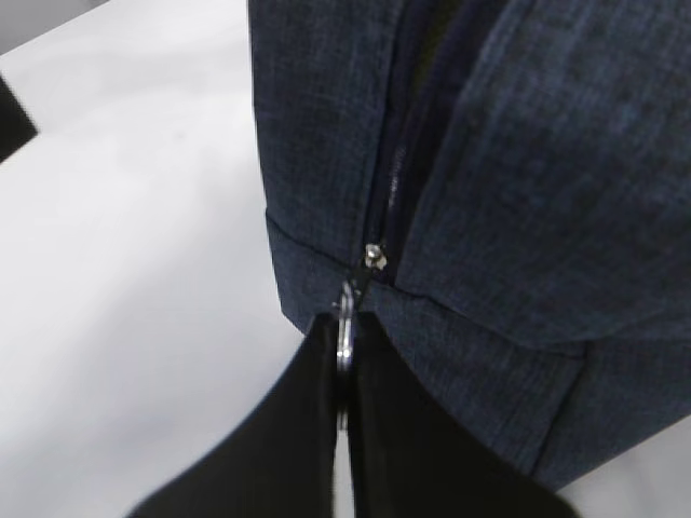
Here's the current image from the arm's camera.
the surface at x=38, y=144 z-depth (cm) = 45.8
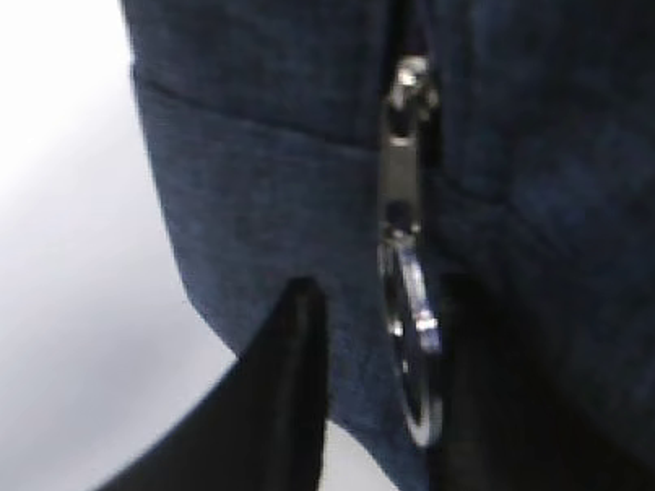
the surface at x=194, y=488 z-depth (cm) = 7.1
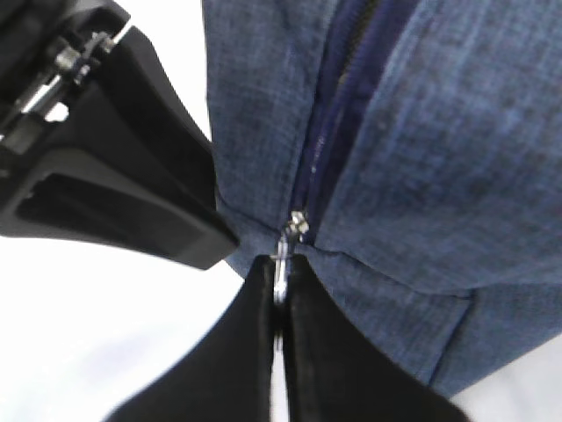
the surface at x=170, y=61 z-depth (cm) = 48.5
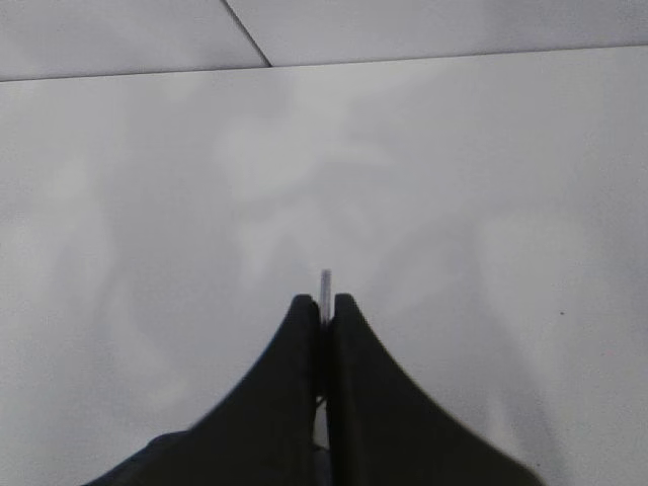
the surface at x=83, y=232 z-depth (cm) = 34.2
